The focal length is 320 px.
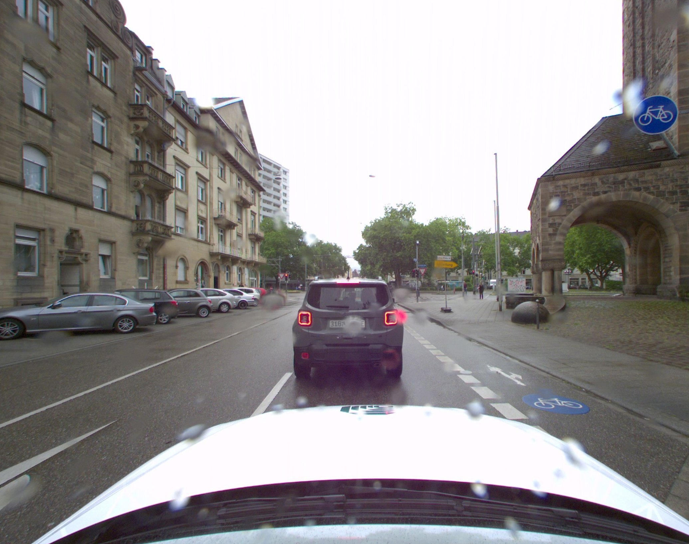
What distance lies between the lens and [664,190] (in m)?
13.9

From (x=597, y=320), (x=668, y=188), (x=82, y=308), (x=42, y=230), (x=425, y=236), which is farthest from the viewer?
(x=425, y=236)

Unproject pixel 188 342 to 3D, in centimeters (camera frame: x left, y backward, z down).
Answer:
(447, -953, 204)

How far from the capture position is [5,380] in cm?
592

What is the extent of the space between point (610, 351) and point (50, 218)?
21.8 m

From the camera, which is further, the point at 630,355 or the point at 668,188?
the point at 668,188

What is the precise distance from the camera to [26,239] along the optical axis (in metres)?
15.5

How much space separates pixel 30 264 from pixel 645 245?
31.8 meters

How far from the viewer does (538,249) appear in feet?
61.3

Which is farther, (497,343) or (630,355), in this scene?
(497,343)

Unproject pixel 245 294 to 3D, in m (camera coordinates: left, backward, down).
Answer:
(7.11, -23.74, 1.67)

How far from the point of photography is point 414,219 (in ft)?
257

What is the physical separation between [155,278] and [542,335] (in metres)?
24.0

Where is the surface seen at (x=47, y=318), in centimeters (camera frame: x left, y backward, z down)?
(913, -1047, 144)

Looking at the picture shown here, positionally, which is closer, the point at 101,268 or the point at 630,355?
the point at 630,355

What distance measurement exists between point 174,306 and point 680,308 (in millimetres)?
20451

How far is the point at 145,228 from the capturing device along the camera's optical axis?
21.2 metres

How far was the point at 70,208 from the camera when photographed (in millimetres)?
16996

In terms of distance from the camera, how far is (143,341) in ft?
33.2

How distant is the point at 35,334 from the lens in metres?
11.1

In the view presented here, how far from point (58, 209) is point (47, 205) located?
0.59m

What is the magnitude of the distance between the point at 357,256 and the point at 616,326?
66562 millimetres

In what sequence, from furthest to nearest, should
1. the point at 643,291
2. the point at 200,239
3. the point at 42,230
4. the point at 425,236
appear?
the point at 425,236, the point at 200,239, the point at 643,291, the point at 42,230
